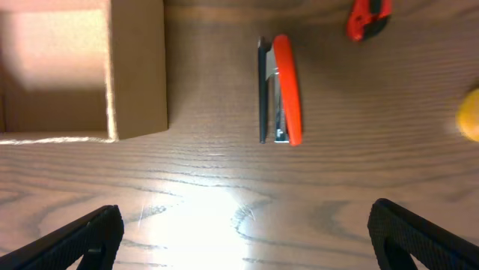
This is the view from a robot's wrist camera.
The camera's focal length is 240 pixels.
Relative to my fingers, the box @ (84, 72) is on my left.
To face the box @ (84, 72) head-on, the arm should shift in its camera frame up.
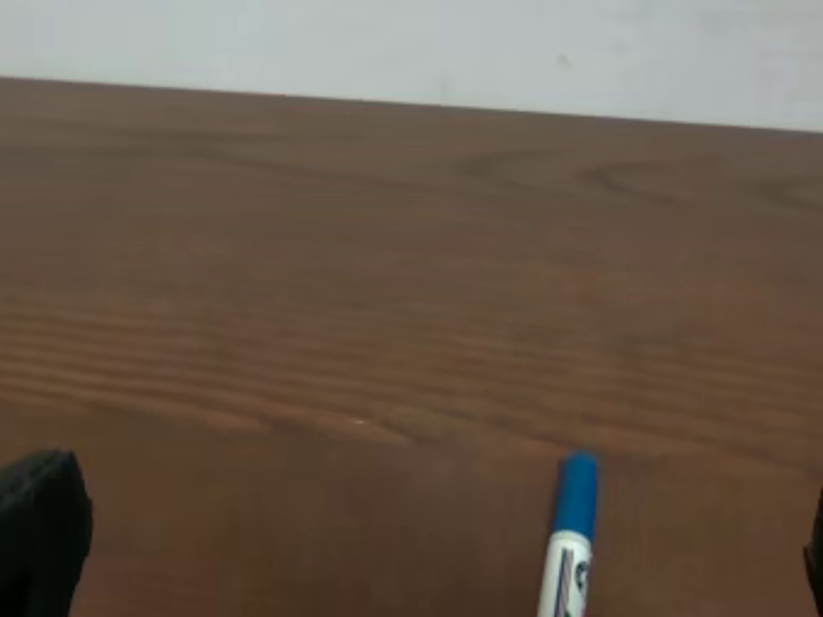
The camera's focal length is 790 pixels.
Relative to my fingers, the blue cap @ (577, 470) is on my right.
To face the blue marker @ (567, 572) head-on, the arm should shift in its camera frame down.
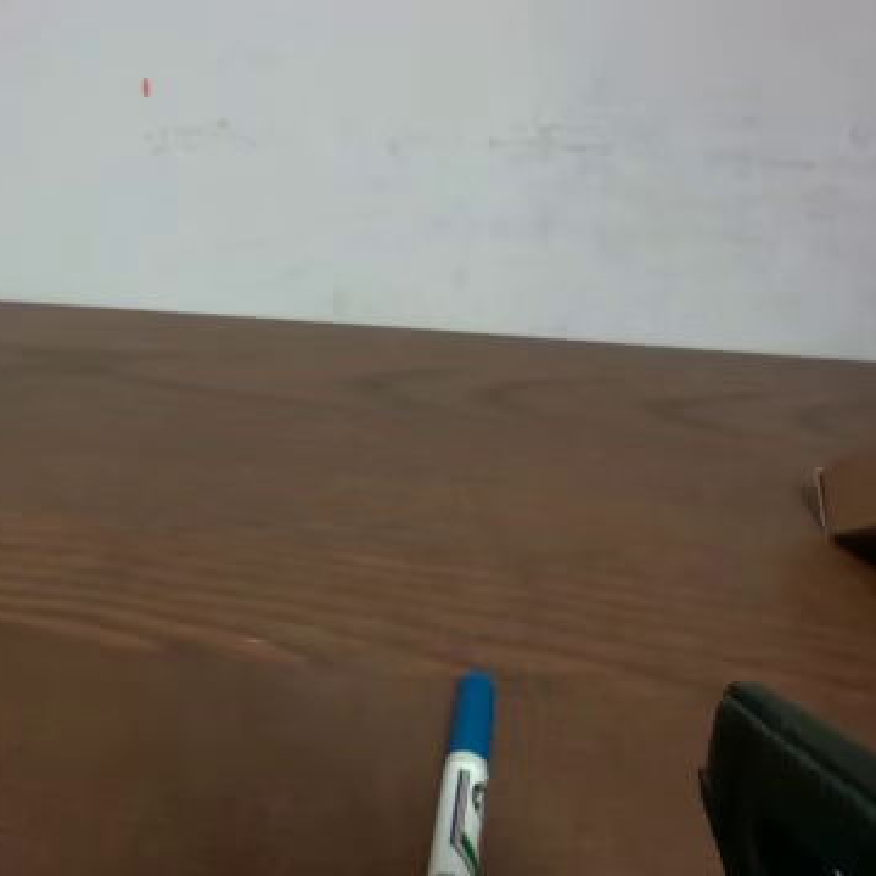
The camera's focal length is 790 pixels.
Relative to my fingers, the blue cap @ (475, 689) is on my right.
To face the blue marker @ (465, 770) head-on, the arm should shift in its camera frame down.
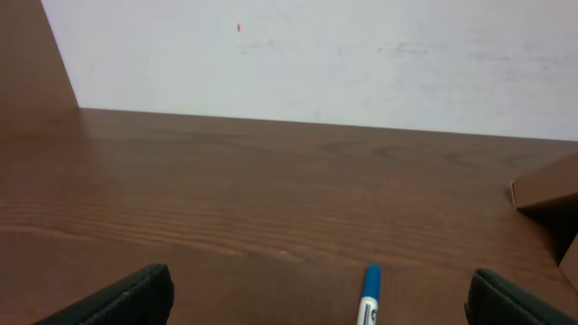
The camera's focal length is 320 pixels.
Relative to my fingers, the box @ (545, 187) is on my right.
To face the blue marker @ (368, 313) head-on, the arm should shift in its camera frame down.
